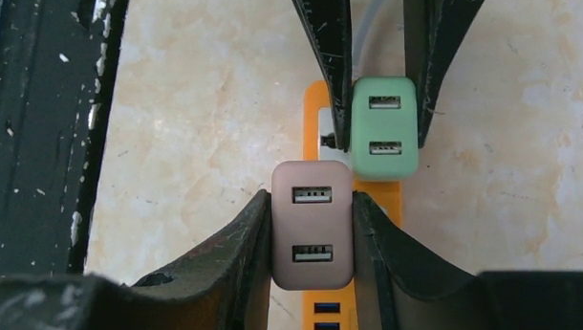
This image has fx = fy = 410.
I need to know which of the point at (292, 236) and the point at (251, 194) is farther from the camera.
(a) the point at (292, 236)
(b) the point at (251, 194)
Answer:
(b) the point at (251, 194)
Find the depth of the point at (161, 210).
(a) 35 centimetres
(b) 24 centimetres
Answer:
(b) 24 centimetres
Which lies at the greater depth: the point at (423, 35) or the point at (294, 275)?
(a) the point at (294, 275)
(b) the point at (423, 35)
Answer:
(b) the point at (423, 35)
Distance of the point at (423, 35) relative to the point at (121, 205)?
(a) 34 centimetres
(b) 19 centimetres
Answer:
(b) 19 centimetres
Is the point at (340, 119) at less than 10 centimetres from the camera?
(a) Yes
(b) No
Answer:
(b) No
